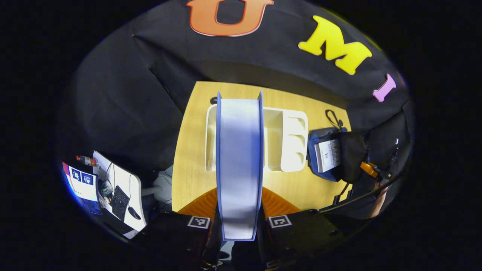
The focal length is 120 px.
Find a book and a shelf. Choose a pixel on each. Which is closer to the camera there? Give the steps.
Book: at (238, 165), depth ≈ 11.5 cm
Shelf: at (286, 143), depth ≈ 34.9 cm
Depths: 11.5 < 34.9
Answer: book
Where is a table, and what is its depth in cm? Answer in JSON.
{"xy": [188, 165], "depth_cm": 43.6}
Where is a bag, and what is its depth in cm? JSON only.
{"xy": [320, 150], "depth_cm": 46.1}
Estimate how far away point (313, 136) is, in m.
0.519
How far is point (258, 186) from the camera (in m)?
0.112
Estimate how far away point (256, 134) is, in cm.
11.9
